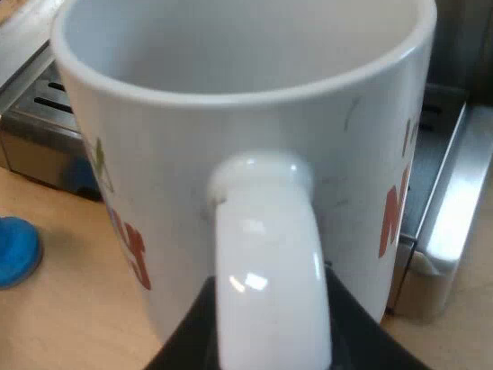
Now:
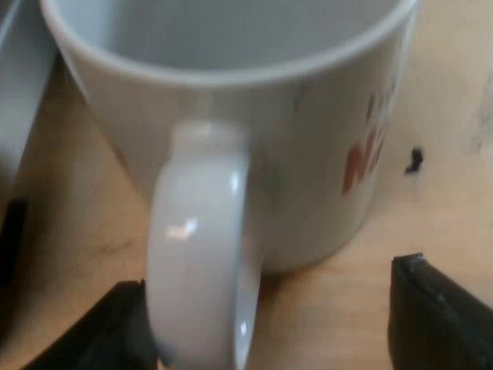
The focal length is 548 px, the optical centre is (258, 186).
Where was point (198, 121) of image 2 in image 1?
moved
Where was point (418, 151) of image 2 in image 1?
out of view
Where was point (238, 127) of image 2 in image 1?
moved
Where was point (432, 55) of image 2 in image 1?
out of view
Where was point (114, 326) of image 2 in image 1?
on the gripper
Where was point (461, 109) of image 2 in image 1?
out of view
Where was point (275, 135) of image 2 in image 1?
moved
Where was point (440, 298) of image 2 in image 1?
on the gripper
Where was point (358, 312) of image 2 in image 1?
out of view
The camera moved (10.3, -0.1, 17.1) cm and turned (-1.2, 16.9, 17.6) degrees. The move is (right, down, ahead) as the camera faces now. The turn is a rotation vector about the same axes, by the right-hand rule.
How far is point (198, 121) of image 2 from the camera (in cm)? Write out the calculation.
Match in image 1: it moved, so can't triangulate
Depth by eye ≈ 10.6 cm
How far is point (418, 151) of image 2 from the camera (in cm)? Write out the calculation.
Match in image 1: out of view, so can't triangulate
Depth by eye ≈ 20.1 cm
